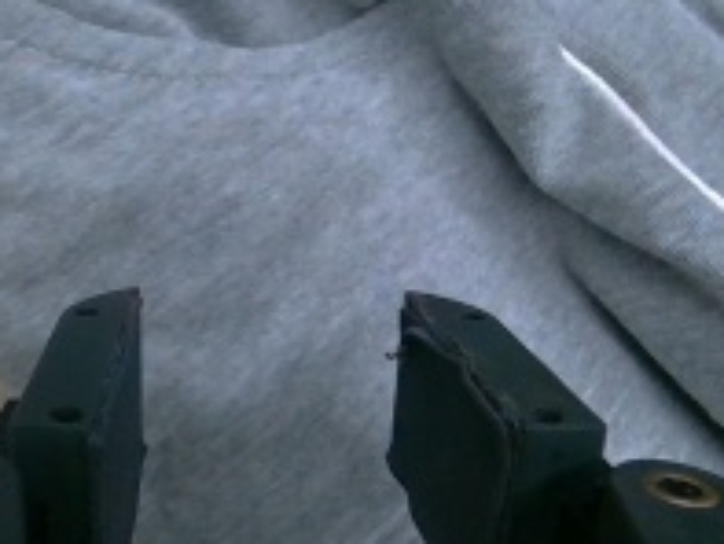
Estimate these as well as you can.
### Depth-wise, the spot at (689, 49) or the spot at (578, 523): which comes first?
the spot at (578, 523)

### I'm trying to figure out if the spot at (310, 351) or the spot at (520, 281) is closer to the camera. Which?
the spot at (310, 351)

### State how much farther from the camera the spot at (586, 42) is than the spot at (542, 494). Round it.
14 cm

